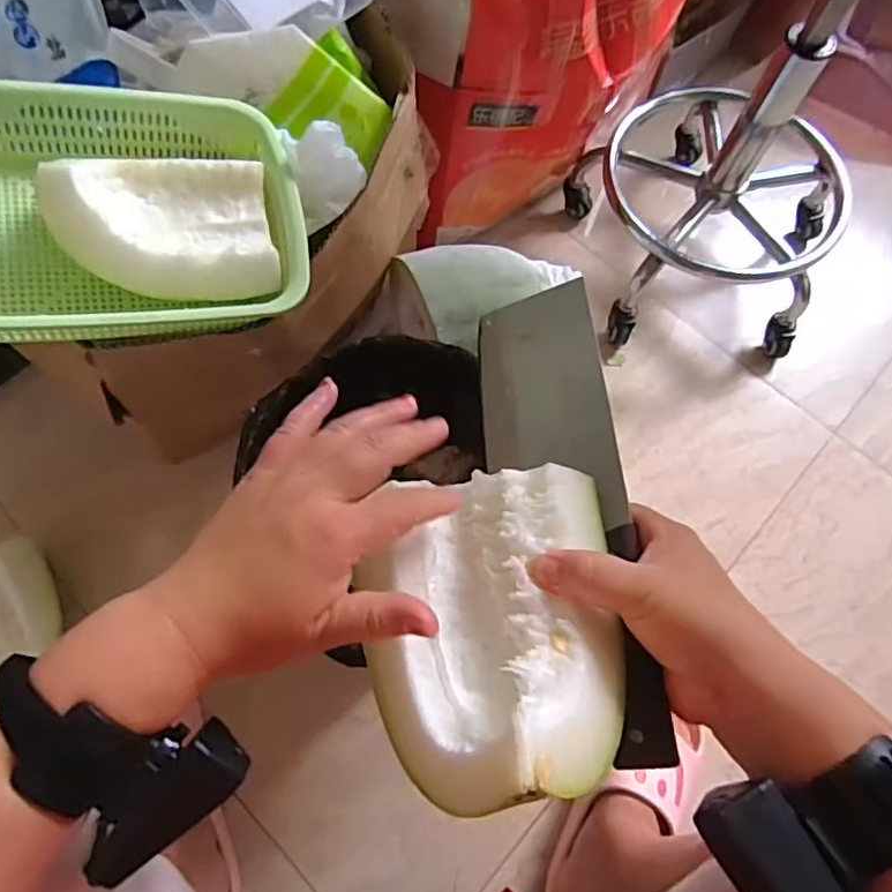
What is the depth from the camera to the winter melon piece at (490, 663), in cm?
31.2
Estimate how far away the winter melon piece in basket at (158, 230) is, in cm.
50.9
